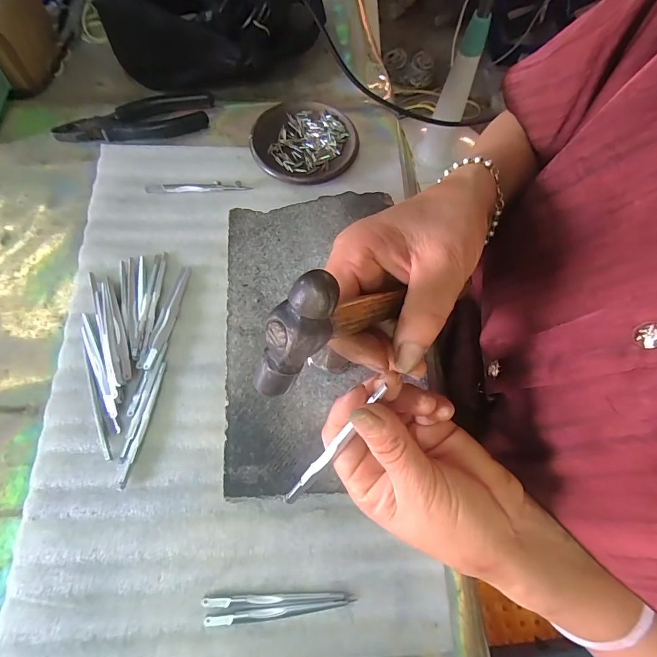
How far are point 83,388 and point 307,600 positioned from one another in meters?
0.249

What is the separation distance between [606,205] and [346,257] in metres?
0.138

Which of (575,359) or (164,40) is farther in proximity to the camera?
(164,40)

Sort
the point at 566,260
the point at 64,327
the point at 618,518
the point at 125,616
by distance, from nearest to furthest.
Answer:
the point at 618,518 → the point at 566,260 → the point at 125,616 → the point at 64,327

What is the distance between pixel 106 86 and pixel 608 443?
0.628 m

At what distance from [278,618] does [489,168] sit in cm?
34.1

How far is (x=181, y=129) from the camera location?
15.88 inches

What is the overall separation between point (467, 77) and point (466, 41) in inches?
3.72

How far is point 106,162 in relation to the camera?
389 millimetres

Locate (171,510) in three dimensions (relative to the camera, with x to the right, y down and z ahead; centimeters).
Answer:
(-12.3, 14.3, 28.5)

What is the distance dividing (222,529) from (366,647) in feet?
0.443

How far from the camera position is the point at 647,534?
16.2 cm

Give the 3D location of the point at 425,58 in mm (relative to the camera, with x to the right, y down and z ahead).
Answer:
(304, -845, 1136)

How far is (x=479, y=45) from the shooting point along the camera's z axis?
0.743 meters

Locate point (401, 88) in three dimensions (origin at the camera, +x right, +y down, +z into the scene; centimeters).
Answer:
(23.4, -76.9, 116.4)

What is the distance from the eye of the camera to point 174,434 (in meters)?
0.301

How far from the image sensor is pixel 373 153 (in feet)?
1.316

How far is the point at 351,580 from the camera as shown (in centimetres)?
27.7

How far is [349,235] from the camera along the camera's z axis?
0.587ft

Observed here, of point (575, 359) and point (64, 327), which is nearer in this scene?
point (575, 359)

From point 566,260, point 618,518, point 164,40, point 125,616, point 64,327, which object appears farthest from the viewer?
point 164,40

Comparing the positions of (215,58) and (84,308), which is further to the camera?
(215,58)

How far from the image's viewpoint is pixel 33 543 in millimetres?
274
